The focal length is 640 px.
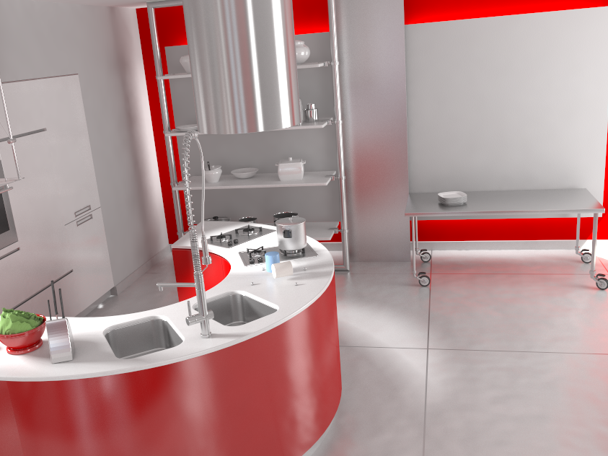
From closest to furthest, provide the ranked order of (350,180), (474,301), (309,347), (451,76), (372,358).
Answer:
(309,347), (372,358), (474,301), (451,76), (350,180)

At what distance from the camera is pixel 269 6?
11.7 ft

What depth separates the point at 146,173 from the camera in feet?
21.8

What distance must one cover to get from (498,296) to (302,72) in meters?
2.69

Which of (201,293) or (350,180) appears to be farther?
(350,180)

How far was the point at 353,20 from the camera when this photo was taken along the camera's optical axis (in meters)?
5.74

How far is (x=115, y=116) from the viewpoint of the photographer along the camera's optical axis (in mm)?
6028

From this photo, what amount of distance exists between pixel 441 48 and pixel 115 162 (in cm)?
316

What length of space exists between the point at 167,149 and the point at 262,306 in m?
3.28

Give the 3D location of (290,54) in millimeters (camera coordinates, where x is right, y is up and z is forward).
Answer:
(-81, 1011, 3744)

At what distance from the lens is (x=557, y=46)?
18.2 ft

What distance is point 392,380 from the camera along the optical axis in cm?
412

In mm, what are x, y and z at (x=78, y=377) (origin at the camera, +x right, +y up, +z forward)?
(-940, -623, 2623)

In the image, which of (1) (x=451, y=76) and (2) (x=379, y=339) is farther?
(1) (x=451, y=76)

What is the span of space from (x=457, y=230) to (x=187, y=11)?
379 centimetres

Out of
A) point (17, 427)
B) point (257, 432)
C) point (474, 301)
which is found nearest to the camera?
point (17, 427)

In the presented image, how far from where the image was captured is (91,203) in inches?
219

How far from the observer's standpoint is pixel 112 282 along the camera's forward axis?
19.4 feet

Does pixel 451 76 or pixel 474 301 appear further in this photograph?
pixel 451 76

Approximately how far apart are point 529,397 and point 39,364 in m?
2.75

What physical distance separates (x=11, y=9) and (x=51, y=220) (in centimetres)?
158

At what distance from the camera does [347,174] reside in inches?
242

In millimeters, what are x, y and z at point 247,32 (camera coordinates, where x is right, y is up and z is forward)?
(-316, 1078, 3543)
